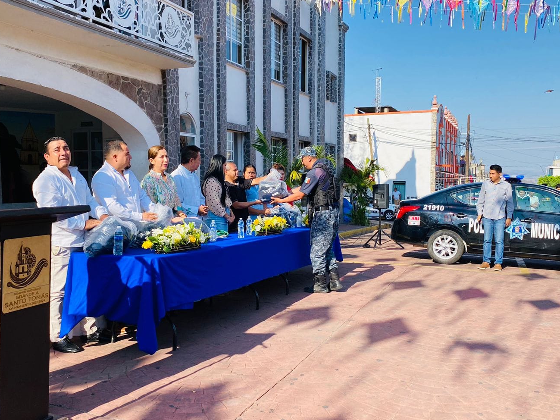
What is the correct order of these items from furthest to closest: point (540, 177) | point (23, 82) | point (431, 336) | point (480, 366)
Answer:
point (540, 177), point (23, 82), point (431, 336), point (480, 366)

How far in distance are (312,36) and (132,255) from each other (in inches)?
620

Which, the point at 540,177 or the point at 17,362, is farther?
the point at 540,177

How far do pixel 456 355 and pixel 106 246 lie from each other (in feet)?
11.6

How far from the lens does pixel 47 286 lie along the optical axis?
3313mm

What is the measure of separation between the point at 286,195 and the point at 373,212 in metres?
19.8

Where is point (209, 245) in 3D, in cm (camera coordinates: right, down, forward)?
(-78, 39, 546)

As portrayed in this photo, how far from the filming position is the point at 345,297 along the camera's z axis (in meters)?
7.20

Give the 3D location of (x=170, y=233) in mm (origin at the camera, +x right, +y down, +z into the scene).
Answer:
(-1089, 233, 4893)

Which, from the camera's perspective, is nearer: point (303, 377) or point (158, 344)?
point (303, 377)

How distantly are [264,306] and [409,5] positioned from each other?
27.2 ft

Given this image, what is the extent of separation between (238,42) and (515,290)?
9.82 m

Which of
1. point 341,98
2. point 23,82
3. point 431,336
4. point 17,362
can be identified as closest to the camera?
point 17,362

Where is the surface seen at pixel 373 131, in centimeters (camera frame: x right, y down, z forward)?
(837, -705, 4451)

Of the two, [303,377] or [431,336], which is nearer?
[303,377]

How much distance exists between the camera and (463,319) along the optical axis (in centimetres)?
615

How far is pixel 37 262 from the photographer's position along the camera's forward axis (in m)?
3.21

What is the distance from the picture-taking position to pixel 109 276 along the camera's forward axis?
4.61 metres

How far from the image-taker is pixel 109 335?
206 inches

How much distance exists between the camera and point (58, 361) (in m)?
4.64

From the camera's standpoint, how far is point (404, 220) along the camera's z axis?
417 inches

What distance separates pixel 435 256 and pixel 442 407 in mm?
6770

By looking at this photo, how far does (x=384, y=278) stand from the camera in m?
8.65
